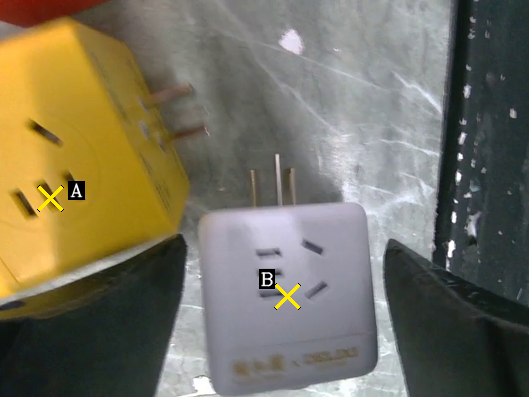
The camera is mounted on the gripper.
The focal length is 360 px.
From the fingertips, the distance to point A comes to 3 inches.
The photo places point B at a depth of 5 inches.
